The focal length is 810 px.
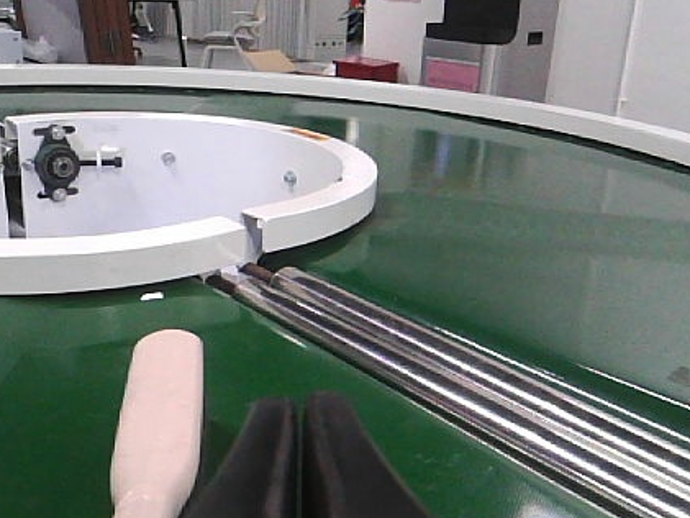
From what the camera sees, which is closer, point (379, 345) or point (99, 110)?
point (379, 345)

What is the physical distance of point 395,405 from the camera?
50.7 centimetres

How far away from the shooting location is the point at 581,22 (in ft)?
12.013

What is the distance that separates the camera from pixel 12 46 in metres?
1.984

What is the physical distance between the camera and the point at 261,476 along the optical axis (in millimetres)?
91

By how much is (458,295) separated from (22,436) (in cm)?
37.4

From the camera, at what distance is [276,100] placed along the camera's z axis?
5.281 ft

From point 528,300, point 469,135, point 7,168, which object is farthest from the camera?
point 469,135

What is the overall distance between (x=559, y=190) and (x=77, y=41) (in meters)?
1.511

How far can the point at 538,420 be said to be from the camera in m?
0.501

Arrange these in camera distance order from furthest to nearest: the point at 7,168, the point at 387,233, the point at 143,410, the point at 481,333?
the point at 7,168 → the point at 387,233 → the point at 481,333 → the point at 143,410

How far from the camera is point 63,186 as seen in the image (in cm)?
111.5

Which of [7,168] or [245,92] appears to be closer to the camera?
[7,168]

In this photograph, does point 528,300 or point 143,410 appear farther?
point 528,300

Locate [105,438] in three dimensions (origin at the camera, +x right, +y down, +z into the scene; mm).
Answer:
(-134, 100, 448)

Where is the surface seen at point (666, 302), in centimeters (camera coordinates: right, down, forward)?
(26.6, 3.6, 69.9)

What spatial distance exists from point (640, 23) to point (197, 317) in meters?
3.353

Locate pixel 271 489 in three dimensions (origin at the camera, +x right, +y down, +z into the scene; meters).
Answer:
(-0.008, 0.026, 0.090)

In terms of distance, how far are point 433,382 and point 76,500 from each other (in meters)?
0.240

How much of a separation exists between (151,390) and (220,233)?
0.299m

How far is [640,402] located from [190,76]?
1354mm

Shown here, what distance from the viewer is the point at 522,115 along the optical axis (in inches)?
57.30

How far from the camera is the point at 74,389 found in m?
0.496
